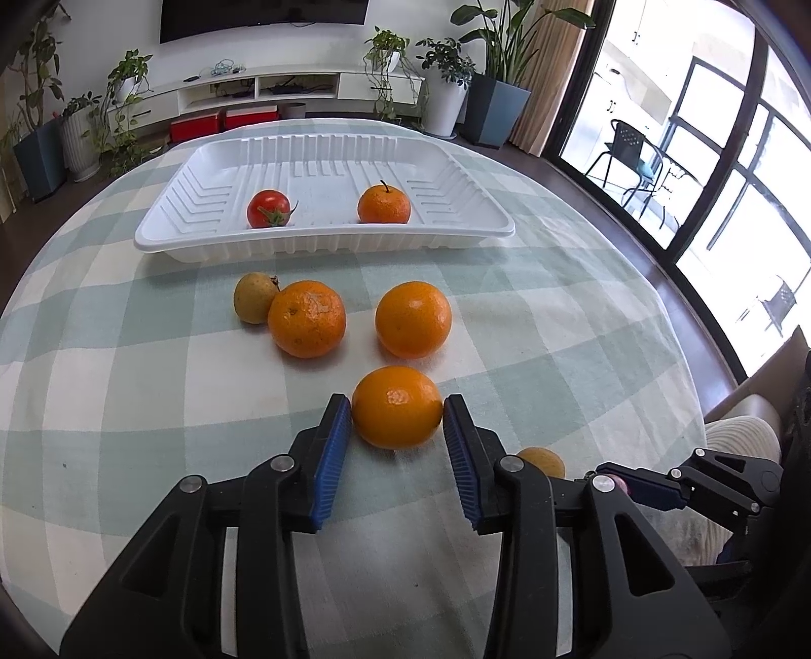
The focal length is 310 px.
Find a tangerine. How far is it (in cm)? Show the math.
Location: (384, 204)
Opposite edges: (358, 202), (410, 202)
Size in pixels = 410 − 358 = 52 px
Real size ≈ 4.2 cm
Distance from the camera = focal length × real size / size in pixels = 310 × 4.2 / 52 = 25.0 cm
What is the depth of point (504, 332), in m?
0.205
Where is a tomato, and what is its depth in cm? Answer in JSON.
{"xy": [268, 210], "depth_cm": 21.2}
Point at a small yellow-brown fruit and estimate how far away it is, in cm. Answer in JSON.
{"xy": [252, 296], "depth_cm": 16.2}
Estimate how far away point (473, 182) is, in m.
0.293
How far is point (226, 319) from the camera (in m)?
0.174
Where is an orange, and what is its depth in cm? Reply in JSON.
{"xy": [395, 399], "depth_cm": 12.6}
